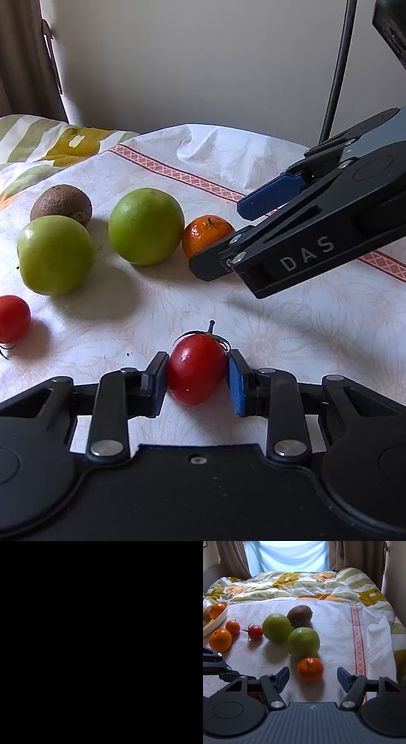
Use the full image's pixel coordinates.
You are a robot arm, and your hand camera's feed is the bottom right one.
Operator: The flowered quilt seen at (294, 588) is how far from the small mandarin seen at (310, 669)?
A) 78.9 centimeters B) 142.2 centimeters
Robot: A) 78.9 centimeters
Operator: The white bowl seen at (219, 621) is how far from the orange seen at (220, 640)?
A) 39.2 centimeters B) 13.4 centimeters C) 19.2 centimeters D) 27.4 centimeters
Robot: B) 13.4 centimeters
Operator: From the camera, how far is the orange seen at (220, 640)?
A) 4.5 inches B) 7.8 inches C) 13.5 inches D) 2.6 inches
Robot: B) 7.8 inches
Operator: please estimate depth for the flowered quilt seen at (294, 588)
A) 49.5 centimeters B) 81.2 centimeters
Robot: B) 81.2 centimeters
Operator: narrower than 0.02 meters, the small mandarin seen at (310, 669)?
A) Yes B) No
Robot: B) No
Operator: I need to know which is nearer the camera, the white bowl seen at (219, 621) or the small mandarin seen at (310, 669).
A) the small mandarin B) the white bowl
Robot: A) the small mandarin
